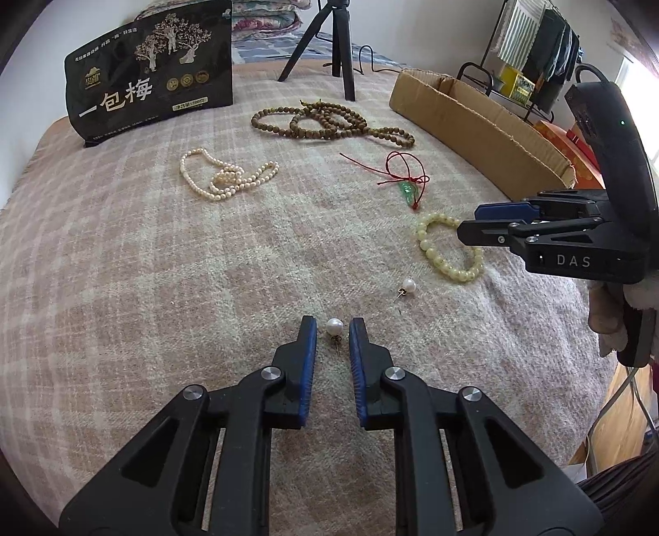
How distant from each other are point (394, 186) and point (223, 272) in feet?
0.487

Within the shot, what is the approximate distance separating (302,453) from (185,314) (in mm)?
93

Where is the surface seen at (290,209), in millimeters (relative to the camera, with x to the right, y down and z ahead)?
(-27, -35, 169)

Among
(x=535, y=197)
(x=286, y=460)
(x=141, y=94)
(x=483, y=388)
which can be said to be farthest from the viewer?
(x=141, y=94)

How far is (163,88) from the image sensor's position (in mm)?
204

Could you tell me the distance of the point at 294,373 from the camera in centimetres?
7.4

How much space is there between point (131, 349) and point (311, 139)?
0.738 feet

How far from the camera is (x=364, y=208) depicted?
180mm

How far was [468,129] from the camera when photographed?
0.740 ft

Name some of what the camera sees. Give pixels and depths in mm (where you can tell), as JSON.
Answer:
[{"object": "plaid blanket", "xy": [143, 268], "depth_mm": 128}, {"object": "clothes rack", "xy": [531, 45]}, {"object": "black snack bag", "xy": [150, 70]}]

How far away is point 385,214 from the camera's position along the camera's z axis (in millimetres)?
180

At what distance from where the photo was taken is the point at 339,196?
7.23 inches

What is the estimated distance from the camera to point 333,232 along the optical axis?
164 millimetres

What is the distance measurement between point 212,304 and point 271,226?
6.3 cm

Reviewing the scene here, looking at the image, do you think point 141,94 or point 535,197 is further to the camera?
point 141,94

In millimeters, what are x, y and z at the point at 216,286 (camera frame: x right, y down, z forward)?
(-63, 15, 131)

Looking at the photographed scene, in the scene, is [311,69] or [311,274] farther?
[311,69]

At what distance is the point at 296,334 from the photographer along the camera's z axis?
12.5 centimetres
